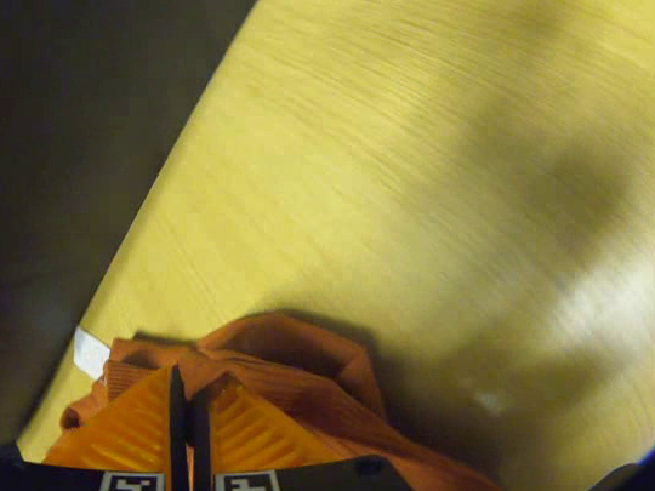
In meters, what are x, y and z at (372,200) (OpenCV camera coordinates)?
(0.022, -0.023, 0.184)

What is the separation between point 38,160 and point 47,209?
4.5cm

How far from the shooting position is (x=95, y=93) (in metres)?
0.165

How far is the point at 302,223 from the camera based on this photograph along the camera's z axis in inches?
8.00

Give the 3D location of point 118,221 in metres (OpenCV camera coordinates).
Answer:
(-0.158, -0.019, 0.264)

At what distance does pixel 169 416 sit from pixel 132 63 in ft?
0.646

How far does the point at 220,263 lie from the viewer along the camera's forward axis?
0.231m

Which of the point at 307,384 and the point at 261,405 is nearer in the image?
the point at 261,405

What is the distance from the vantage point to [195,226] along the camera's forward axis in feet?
0.796

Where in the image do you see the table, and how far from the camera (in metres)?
[442,148], 0.166 metres

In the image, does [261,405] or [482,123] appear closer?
[261,405]

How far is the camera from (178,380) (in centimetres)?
12.5

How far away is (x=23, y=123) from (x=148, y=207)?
0.445ft

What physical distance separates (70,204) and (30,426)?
494mm

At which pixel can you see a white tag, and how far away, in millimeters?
[90,350], 314 millimeters

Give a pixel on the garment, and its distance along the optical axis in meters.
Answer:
[308,380], 0.152 meters

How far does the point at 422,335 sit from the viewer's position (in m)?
0.170

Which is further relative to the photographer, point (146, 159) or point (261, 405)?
point (146, 159)

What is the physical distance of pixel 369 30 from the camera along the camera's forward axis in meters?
0.179

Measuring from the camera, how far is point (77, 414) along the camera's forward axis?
28.6 centimetres
